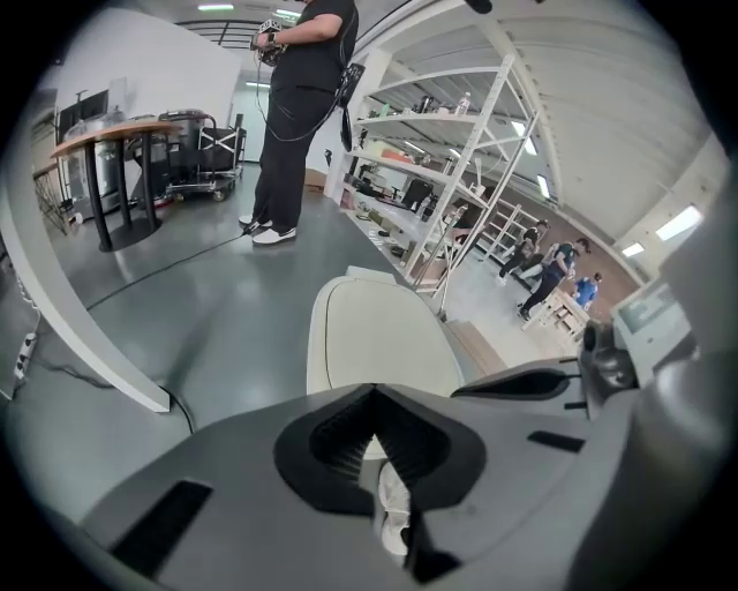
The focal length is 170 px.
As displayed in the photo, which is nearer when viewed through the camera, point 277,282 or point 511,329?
point 277,282

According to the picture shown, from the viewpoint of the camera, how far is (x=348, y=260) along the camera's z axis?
1.156m

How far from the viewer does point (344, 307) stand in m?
0.245

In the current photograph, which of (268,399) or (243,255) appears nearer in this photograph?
(268,399)

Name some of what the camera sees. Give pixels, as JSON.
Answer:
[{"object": "person", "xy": [293, 111]}, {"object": "lid", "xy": [371, 336]}, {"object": "round table", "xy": [105, 137]}]

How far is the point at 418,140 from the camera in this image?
1.530 meters

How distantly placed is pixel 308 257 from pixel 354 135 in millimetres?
1967

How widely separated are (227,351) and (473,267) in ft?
13.052

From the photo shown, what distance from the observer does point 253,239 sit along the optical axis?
0.929 meters

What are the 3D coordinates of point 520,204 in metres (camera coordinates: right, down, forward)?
(4.435, -2.741, 3.867)

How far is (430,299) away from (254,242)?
1564mm

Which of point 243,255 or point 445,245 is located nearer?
point 243,255

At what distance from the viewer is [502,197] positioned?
14.052ft

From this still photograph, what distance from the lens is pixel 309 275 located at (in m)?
0.915

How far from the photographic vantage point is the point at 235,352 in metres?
0.497

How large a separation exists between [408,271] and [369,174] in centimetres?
158.0

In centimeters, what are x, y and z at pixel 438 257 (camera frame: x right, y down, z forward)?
(57.9, -33.5, 141.2)

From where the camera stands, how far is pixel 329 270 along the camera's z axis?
1004mm
